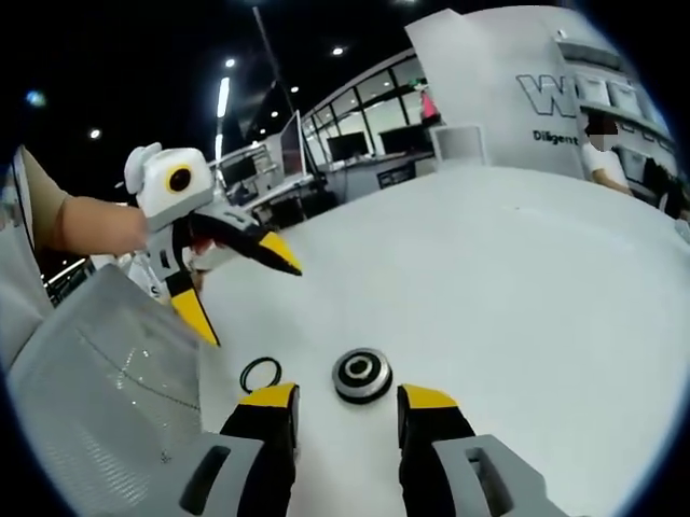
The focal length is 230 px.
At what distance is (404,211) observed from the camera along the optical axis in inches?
19.13

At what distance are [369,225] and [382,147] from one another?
3.703m

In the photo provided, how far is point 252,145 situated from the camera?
12.720ft

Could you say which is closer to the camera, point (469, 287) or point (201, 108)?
point (469, 287)

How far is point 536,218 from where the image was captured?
308 millimetres

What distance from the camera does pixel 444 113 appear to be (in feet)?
5.934

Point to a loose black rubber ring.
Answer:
(260, 373)

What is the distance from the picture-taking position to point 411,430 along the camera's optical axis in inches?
2.45

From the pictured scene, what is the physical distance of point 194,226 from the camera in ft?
0.618

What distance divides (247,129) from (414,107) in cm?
302.9

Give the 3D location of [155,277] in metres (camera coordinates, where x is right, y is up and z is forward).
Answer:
(-0.158, -0.003, 0.139)

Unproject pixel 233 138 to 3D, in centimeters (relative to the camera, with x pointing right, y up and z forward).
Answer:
(-221.6, 261.9, 345.5)

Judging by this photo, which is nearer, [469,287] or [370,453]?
[370,453]

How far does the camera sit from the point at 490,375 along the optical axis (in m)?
0.130

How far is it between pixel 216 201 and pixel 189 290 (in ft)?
0.344

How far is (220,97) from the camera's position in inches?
78.04

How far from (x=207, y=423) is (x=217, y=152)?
509.4 centimetres
